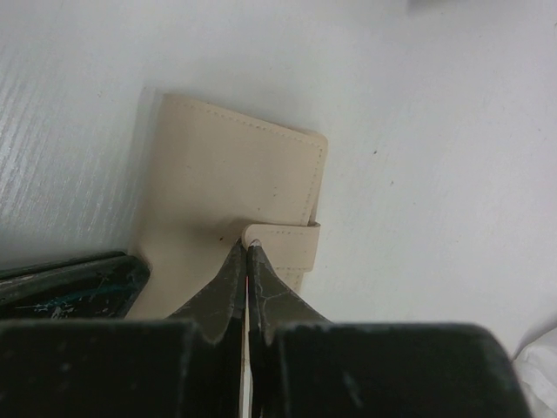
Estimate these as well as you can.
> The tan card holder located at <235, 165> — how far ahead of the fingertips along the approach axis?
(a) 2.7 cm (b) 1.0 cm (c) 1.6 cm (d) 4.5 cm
a
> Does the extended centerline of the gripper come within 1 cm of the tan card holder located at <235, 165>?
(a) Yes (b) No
b
